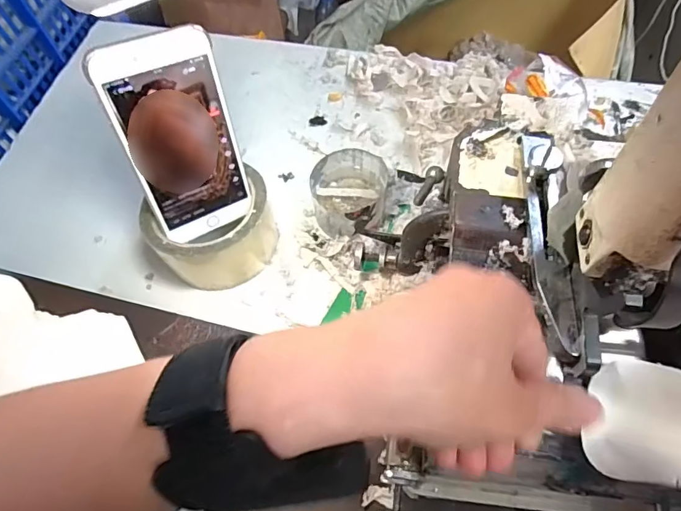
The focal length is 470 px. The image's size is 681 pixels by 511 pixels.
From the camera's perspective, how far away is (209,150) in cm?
36.5

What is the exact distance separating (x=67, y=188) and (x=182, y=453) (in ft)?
1.680

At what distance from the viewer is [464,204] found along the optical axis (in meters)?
0.285

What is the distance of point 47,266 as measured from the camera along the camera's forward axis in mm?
562

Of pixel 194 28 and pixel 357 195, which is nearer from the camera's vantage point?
pixel 194 28

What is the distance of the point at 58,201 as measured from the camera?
55.8 cm

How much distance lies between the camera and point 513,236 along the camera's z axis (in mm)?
271

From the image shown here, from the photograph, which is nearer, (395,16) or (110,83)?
(110,83)

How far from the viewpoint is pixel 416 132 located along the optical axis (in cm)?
48.0

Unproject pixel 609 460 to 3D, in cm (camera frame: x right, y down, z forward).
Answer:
(12.5, 9.5, 20.8)

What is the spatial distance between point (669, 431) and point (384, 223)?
280 mm

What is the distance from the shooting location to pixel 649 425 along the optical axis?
20.7 cm

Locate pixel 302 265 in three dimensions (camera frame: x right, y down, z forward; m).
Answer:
(-0.033, 0.009, 0.428)

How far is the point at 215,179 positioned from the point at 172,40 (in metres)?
0.107

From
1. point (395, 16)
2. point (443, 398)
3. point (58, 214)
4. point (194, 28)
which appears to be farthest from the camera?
point (395, 16)

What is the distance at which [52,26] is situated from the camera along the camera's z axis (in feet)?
1.861

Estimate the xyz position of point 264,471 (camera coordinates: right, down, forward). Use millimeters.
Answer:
(-25, 71, 156)

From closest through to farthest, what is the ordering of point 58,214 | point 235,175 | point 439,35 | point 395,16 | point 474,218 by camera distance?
point 474,218 → point 235,175 → point 58,214 → point 395,16 → point 439,35

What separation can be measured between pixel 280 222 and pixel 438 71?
9.76 inches

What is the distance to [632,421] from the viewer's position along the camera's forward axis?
21.3 cm

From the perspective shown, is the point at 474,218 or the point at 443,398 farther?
the point at 474,218

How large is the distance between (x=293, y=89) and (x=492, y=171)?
0.311 metres

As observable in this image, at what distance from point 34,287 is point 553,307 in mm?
408
